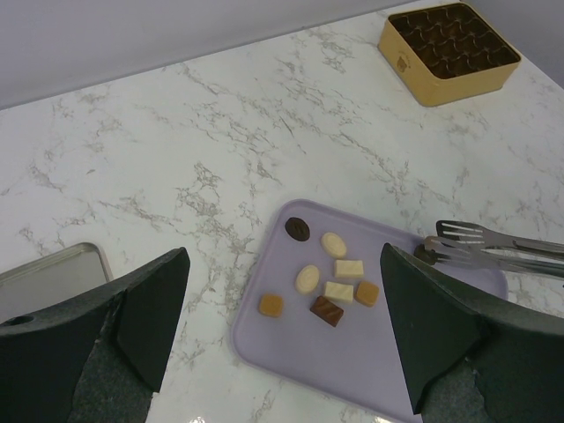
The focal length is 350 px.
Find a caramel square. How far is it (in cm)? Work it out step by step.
Pixel: (270, 307)
Opposite edges: (260, 302), (283, 308)
Size in pixels = sqrt((283 - 260)^2 + (308 - 302)^2) = 24 px
True size: about 2.8 cm
Depth = focal length * true size / size in pixels = 350 * 2.8 / 24 = 40.8 cm
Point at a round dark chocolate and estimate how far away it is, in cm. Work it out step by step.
Pixel: (296, 228)
Opposite edges: (288, 219), (307, 239)
Size in pixels = sqrt((307 - 288)^2 + (239 - 219)^2) = 28 px
True size: about 3.6 cm
Depth = focal length * true size / size in pixels = 350 * 3.6 / 28 = 45.0 cm
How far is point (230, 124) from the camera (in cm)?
54.4
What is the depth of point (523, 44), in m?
0.714
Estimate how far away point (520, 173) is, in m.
0.535
